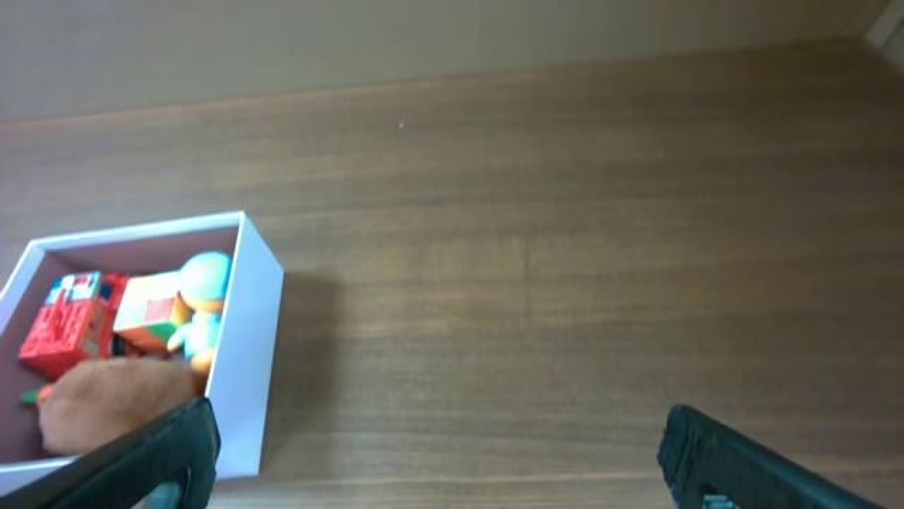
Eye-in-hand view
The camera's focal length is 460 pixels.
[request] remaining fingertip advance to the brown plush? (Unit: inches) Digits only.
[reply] 6.5
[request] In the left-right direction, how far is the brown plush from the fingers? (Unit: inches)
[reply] 9.0 left
